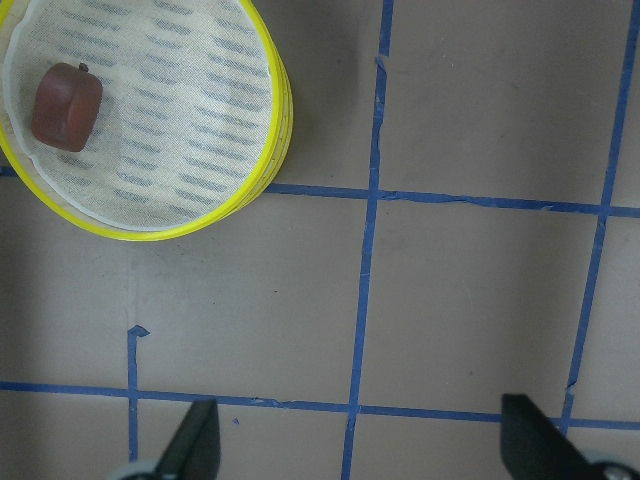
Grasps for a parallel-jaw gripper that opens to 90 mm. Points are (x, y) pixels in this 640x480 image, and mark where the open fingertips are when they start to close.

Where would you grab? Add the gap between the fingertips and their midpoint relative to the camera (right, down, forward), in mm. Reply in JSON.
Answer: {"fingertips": [[28, 91], [121, 134]], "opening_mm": 80, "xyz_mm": [-196, -101, 368]}

